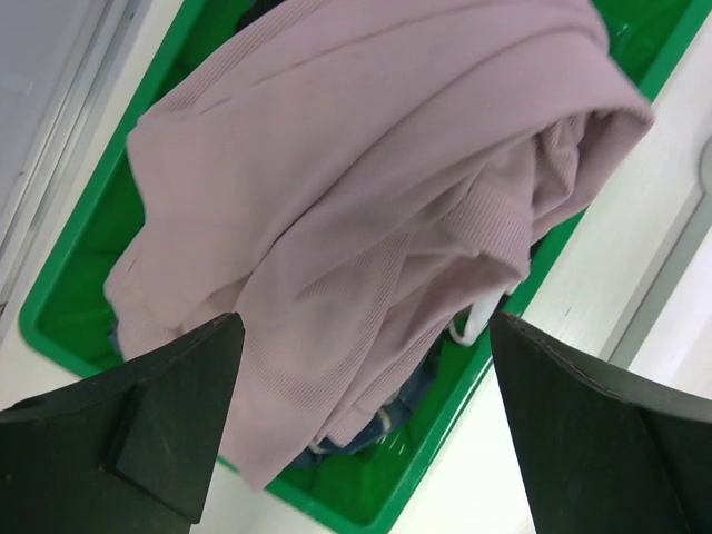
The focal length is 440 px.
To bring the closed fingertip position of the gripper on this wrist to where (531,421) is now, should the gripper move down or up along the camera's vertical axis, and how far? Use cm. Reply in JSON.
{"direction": "down", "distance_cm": 2.1}

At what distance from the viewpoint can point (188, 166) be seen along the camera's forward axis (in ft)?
0.631

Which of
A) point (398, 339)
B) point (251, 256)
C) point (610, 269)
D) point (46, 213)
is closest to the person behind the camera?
point (251, 256)

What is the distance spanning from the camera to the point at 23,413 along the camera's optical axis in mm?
66

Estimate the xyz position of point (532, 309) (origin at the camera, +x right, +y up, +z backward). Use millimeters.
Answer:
(115, -28, -292)

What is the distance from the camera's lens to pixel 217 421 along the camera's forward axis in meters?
0.125

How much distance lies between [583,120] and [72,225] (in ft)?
0.868

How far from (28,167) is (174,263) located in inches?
8.61

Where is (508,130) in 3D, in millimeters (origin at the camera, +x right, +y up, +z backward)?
(44, 41, -130)

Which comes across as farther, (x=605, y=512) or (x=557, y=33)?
(x=557, y=33)

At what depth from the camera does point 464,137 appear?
13.4cm

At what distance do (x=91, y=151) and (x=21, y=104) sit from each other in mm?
69

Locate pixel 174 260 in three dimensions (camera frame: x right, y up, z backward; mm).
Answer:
(-87, 3, -200)

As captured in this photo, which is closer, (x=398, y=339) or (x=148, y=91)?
(x=398, y=339)

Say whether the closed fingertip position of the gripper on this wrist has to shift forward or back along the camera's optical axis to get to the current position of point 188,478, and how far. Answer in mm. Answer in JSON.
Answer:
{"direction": "back", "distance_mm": 43}

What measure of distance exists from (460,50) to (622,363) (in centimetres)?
23.6

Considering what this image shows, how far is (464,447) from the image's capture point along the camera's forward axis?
0.982ft

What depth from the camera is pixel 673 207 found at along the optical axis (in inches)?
11.18

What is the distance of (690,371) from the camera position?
0.944ft

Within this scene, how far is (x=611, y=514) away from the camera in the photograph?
7.6 cm

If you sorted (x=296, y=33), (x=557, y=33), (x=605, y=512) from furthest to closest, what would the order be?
(x=296, y=33) > (x=557, y=33) > (x=605, y=512)

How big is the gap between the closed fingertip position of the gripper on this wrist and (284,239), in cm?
4.8

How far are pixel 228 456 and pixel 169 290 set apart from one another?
0.092m

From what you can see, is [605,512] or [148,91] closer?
[605,512]

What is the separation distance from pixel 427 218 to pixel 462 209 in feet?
0.044

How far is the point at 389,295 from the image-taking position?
199mm

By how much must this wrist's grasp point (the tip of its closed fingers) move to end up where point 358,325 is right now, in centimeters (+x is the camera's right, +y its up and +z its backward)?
(-0.2, -0.7, -5.0)
